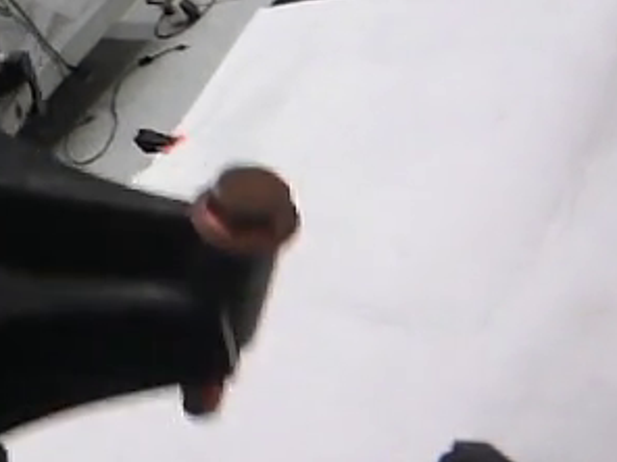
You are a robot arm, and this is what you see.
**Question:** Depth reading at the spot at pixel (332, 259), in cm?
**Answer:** About 65.4cm

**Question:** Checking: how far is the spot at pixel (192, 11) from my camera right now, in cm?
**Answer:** About 289.1cm

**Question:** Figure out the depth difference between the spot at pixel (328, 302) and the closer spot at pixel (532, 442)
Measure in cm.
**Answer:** About 13.4cm

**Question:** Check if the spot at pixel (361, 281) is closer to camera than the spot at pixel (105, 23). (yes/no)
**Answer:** Yes

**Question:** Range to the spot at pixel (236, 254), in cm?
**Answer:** About 20.2cm

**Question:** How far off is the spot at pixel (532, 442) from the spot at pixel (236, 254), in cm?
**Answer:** About 33.1cm

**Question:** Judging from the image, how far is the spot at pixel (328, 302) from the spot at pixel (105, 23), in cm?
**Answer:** About 228.1cm

